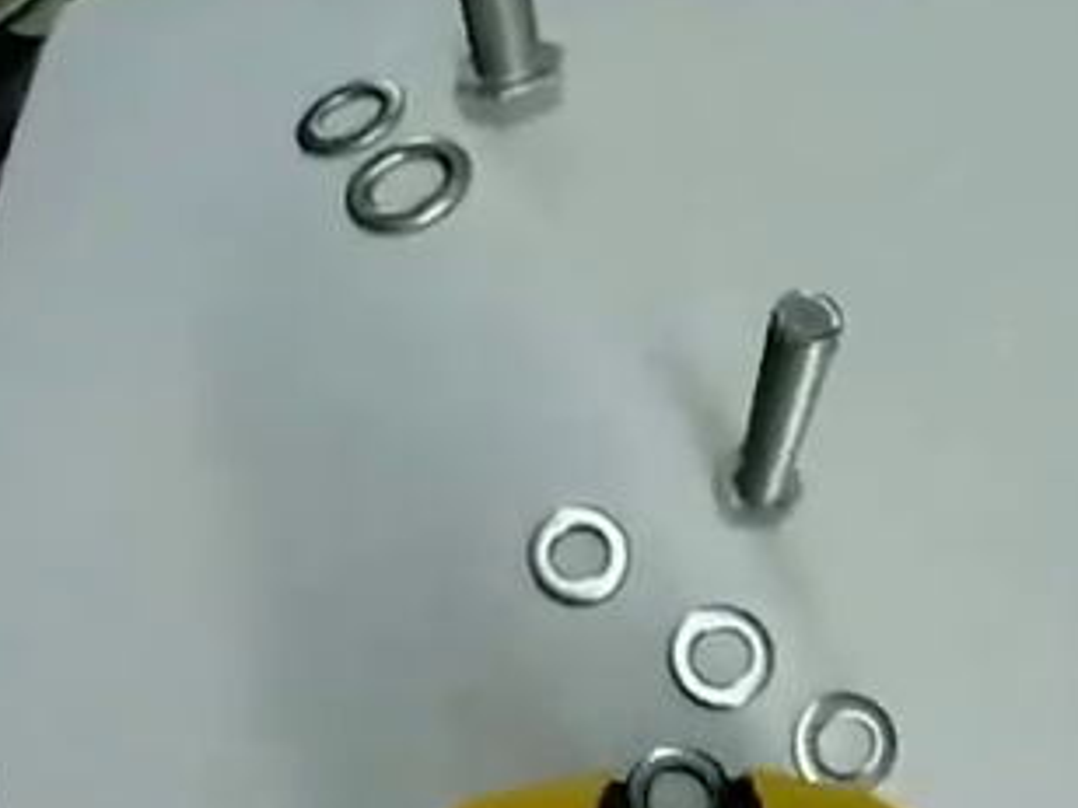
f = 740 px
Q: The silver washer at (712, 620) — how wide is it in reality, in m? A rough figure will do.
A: 0.02 meters
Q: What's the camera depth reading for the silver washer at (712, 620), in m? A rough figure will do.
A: 0.14 meters
